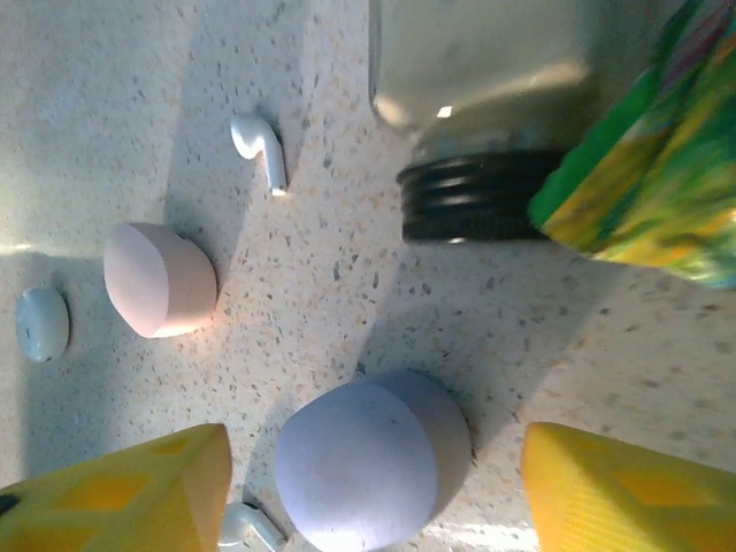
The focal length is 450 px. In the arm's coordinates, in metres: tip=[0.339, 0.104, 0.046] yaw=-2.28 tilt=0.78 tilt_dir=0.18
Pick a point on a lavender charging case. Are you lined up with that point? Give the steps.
Lavender charging case: pixel (368, 459)
Spot straight below the gripper: (410, 430)
Gap right in the picture ~ -0.011 m
Gap up in the picture ~ -0.010 m
Picture right, in the arm's axes = (cos(yaw), sin(yaw)) = (cos(-2.28), sin(-2.28)) = (-0.651, -0.759)
Picture up, in the arm's axes = (-sin(yaw), cos(yaw)) = (0.759, -0.651)
Move = gap right * picture right + gap up * picture up = -0.011 * (-0.651, -0.759) + (-0.010) * (0.759, -0.651) = (0.000, 0.015) m
New position = tip + move = (0.339, 0.104) + (0.000, 0.015) = (0.339, 0.119) m
Distance to move = sqrt(0.000**2 + 0.015**2) = 0.015 m
Lined up (within 0.02 m)? 0.015 < 0.02, so yes
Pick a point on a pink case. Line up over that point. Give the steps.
Pink case: pixel (161, 278)
Spot straight below the gripper: (410, 430)
Gap right in the picture ~ -0.111 m
Gap up in the picture ~ 0.035 m
Picture right, in the arm's axes = (cos(yaw), sin(yaw)) = (cos(-2.28), sin(-2.28)) = (-0.651, -0.759)
Picture up, in the arm's axes = (-sin(yaw), cos(yaw)) = (0.759, -0.651)
Move = gap right * picture right + gap up * picture up = -0.111 * (-0.651, -0.759) + 0.035 * (0.759, -0.651) = (0.099, 0.061) m
New position = tip + move = (0.339, 0.104) + (0.099, 0.061) = (0.438, 0.165) m
Distance to move = sqrt(0.099**2 + 0.061**2) = 0.116 m
Lined up to begin with (within 0.02 m)? 0.116 >= 0.02, so no
